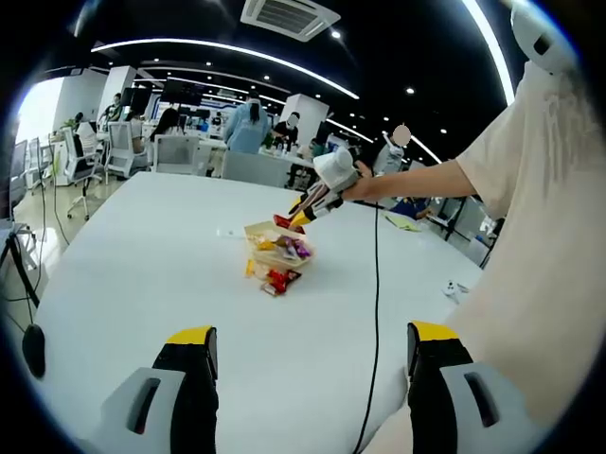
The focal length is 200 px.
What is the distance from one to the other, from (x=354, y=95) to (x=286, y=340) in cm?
466.5

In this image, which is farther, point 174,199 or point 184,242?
point 174,199

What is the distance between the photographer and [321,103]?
479.9 cm

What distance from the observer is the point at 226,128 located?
78.24 inches

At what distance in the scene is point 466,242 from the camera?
4107 millimetres

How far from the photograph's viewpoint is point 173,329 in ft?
0.789

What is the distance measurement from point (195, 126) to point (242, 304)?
21.074 ft

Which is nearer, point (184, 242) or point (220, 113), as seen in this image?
point (184, 242)

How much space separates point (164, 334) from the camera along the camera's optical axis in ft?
0.735

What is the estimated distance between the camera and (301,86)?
172.79 inches

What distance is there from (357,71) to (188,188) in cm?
395.1

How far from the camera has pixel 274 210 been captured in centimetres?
83.2

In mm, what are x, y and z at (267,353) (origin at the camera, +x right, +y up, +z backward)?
(-66, -191, -276)

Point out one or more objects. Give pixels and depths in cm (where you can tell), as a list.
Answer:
- white table (142, 273): 29.8 cm
- red packet (281, 223): 46.9 cm
- black cable (376, 312)

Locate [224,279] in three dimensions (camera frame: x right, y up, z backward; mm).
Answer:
(-176, -96, -391)

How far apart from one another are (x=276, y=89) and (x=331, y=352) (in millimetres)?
6380

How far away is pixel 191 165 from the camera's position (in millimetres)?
1598

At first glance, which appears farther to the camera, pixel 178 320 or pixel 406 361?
pixel 406 361
